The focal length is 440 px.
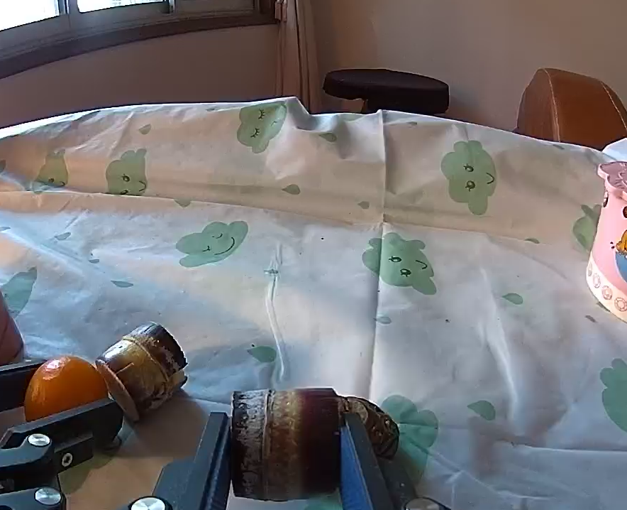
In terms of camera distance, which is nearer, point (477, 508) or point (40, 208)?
point (477, 508)

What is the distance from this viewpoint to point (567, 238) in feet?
0.98

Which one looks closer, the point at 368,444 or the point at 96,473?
the point at 368,444

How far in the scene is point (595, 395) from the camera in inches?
7.02

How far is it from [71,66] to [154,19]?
0.45m

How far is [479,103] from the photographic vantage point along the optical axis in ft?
6.96

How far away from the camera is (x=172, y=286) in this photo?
0.24 meters

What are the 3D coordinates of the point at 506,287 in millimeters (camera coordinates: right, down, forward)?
(120, 17, 252)

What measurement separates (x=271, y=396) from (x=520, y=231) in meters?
0.26

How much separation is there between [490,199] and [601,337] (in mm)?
135

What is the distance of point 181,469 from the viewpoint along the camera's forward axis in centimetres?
8.5

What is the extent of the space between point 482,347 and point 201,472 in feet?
0.54

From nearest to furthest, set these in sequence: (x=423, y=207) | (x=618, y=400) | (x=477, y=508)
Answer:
(x=477, y=508) → (x=618, y=400) → (x=423, y=207)

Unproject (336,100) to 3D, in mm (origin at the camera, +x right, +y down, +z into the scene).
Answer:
(129, -815, 2196)

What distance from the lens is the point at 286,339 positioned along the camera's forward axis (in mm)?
205

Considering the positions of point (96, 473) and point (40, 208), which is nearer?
point (96, 473)

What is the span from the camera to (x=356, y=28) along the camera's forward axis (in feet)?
7.30

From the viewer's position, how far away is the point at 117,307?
0.22 metres

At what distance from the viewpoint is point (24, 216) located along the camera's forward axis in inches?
12.55

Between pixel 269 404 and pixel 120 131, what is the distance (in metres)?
0.34

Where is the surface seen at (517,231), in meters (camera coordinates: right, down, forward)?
(0.154, -0.021, 0.305)

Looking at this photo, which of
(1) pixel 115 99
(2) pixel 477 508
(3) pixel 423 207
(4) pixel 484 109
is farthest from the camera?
(4) pixel 484 109

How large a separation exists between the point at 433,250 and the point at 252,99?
201.0 centimetres
